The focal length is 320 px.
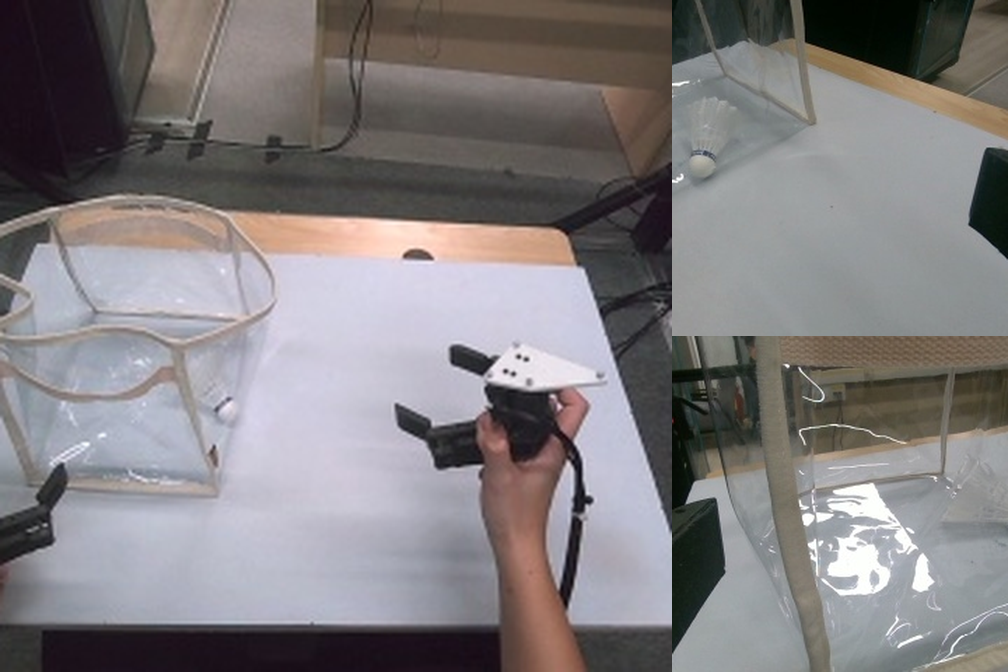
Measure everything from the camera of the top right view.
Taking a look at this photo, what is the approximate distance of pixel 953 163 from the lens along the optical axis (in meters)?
0.341

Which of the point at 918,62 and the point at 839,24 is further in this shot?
the point at 918,62

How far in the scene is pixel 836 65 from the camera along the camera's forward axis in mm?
564

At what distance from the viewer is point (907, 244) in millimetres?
263

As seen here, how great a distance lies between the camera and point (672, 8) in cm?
39.3

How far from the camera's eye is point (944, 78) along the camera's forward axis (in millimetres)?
2111

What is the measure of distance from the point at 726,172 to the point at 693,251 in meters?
0.096

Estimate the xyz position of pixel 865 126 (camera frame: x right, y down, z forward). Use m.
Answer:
(0.029, -0.049, 0.385)

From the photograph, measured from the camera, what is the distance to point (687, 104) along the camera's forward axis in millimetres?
416

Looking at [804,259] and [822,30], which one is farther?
[822,30]

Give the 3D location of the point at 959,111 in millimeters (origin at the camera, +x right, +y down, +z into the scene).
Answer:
(156, -75, 451)

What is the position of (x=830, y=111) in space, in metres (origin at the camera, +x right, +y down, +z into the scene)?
(-0.013, -0.072, 0.408)

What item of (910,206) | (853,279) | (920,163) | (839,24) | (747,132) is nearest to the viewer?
(853,279)

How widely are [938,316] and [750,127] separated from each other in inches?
10.90

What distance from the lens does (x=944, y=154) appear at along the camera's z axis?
0.350 meters

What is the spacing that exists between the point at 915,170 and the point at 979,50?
2471mm

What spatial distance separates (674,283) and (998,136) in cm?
35.2

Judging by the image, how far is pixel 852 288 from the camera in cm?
23.1

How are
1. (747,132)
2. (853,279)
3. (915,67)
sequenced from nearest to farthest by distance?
1. (853,279)
2. (747,132)
3. (915,67)

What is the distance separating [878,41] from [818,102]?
3.892 feet

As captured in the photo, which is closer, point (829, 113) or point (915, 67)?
point (829, 113)

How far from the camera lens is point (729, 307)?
0.213 m

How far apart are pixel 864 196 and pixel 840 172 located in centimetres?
3.8
